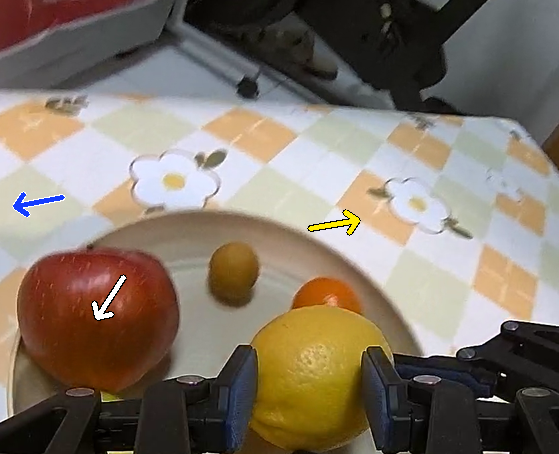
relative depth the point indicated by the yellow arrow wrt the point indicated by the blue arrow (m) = 0.08
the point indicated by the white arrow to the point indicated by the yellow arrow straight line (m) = 0.21
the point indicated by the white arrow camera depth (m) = 0.17
